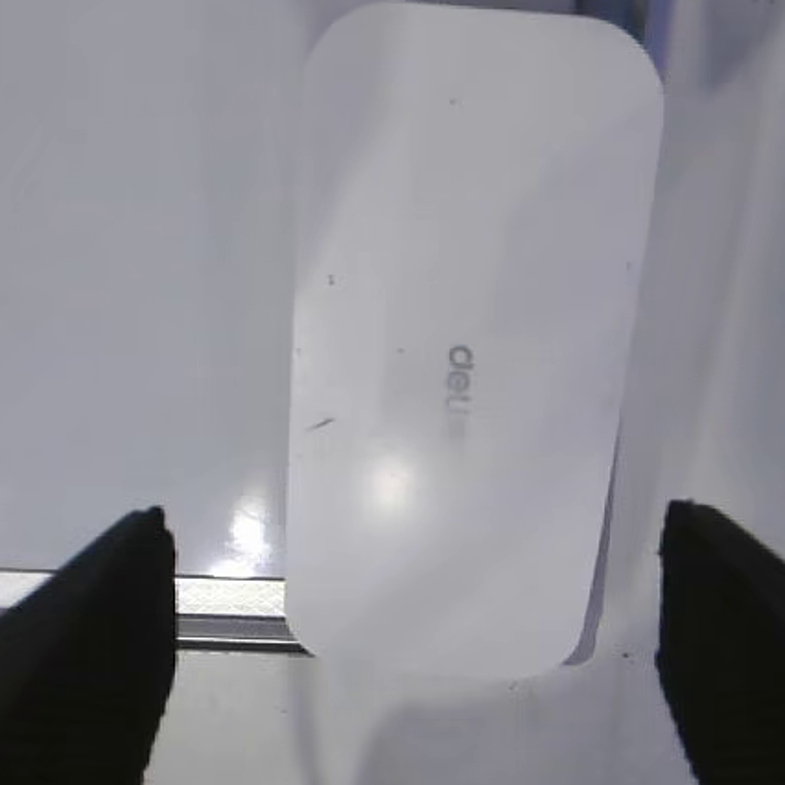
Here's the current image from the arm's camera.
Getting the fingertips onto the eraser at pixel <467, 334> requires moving one centimetre to the right, one centimetre up and five centimetres forward.
